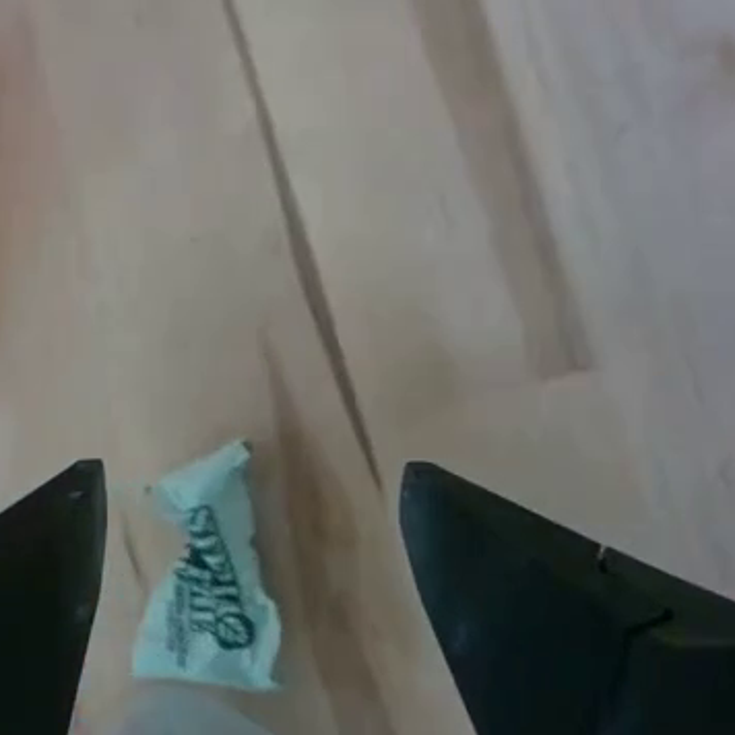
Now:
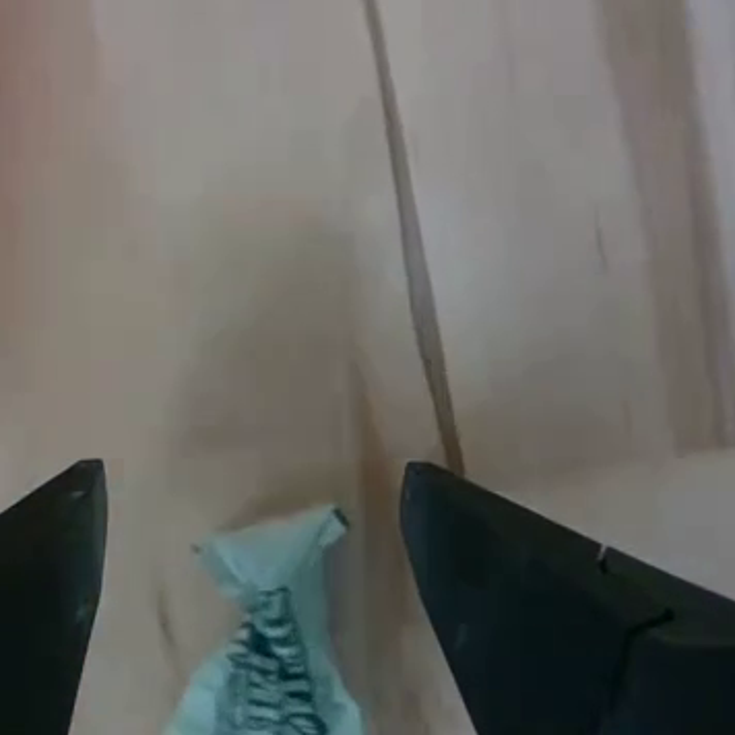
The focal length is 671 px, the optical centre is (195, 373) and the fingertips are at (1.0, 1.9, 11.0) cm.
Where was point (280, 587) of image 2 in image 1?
[204, 505]
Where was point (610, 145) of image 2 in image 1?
[443, 133]
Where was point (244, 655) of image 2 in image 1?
[185, 569]
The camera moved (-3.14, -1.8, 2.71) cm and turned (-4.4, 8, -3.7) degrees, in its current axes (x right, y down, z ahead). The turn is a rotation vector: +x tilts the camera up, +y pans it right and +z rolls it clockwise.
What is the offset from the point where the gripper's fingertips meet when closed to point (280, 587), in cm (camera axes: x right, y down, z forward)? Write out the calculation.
Same point in image 1: (204, 505)
Lens distortion: small
With the camera's turn undone = (204, 505) rotated by (4.4, -8, 3.7) degrees = (103, 450)
Disparity in x = 103 − 280 = -177 px
Pixels from centre = 103 − 195 = -92 px
Depth = (focal length × move right − pixels from centre × move ahead) ÷ disparity = (671 × (-3.14) − (-92) × 2.71) ÷ (-177) = (-2106.94 − (-249.32)) ÷ (-177) = -1857.62 ÷ (-177) = 10.5 cm
Right of the camera = (x − centre x) × depth ÷ focal length = (280 − 195) × 10.5 ÷ 671 = 1.3 cm
Down from the camera = (y − centre y) × depth ÷ focal length = (587 − 373) × 10.5 ÷ 671 = 3.3 cm
From the fingertips = (right, down, depth) − fingertips = (1.3, 3.3, 10.5) − (1.0, 1.9, 11.0) = (0.3, 1.4, -0.5) cm
Is that point where the fingertips would close? maybe
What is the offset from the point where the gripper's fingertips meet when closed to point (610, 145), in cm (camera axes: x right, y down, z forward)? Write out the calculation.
Same point in image 1: (443, 133)
Lens distortion: small
With the camera's turn undone = (443, 133) rotated by (4.4, -8, 3.7) degrees = (363, 98)
Disparity in x = 363 − 610 = -247 px
Pixels from centre = 363 − 195 = 168 px
Depth = (focal length × move right − pixels from centre × move ahead) ÷ disparity = (671 × (-3.14) − 168 × 2.71) ÷ (-247) = (-2106.94 − 455.28) ÷ (-247) = -2562.22 ÷ (-247) = 10.4 cm
Right of the camera = (x − centre x) × depth ÷ focal length = (610 − 195) × 10.4 ÷ 671 = 6.4 cm
Down from the camera = (y − centre y) × depth ÷ focal length = (145 − 373) × 10.4 ÷ 671 = -3.5 cm
From the fingertips = (right, down, depth) − fingertips = (6.4, -3.5, 10.4) − (1.0, 1.9, 11.0) = (5.4, -5.4, -0.6) cm
Is that point where the fingertips would close? no
